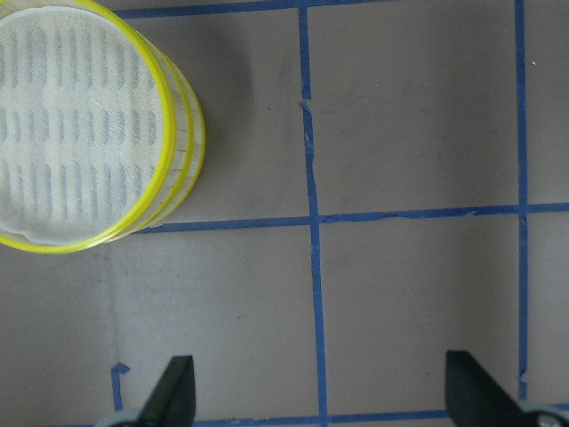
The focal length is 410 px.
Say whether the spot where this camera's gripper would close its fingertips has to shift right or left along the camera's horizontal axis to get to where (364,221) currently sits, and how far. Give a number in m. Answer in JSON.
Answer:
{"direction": "right", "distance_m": 0.078}

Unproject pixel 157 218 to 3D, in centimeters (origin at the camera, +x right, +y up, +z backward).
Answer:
(-13.2, -0.5, -42.4)

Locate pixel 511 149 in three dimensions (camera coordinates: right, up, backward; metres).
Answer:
(0.252, 0.072, -0.461)

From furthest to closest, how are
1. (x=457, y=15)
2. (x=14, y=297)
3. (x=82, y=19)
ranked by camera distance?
(x=14, y=297) > (x=457, y=15) > (x=82, y=19)

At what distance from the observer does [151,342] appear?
1.611 feet

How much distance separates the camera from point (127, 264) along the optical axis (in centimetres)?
48.3

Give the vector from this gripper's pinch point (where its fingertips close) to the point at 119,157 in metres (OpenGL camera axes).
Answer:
(-0.166, 0.110, -0.222)

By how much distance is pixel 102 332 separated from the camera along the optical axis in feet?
1.610

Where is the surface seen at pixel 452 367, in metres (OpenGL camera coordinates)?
(0.056, -0.052, -0.139)

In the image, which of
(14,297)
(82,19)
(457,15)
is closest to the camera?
(82,19)

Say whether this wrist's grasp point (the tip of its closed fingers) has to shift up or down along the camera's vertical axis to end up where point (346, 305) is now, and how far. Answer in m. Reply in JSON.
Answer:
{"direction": "down", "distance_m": 0.050}

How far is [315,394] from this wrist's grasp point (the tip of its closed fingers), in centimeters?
36.9

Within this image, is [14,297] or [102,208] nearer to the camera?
[102,208]

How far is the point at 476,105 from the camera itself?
45.8cm

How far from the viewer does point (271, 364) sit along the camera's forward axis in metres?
0.490

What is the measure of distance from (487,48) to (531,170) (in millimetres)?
144

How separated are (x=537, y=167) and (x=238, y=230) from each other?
34.4 cm

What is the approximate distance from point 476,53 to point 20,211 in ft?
1.621

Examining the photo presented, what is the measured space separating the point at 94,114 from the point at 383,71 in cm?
30.1

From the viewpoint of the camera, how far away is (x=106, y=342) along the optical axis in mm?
492

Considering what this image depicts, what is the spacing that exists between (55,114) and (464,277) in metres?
0.459

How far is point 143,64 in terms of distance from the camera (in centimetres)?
37.3

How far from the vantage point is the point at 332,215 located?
0.473 metres

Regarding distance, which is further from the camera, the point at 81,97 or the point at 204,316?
the point at 204,316

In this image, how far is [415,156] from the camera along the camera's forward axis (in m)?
0.464

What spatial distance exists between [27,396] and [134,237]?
24.2 cm

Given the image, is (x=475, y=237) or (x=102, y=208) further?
(x=475, y=237)
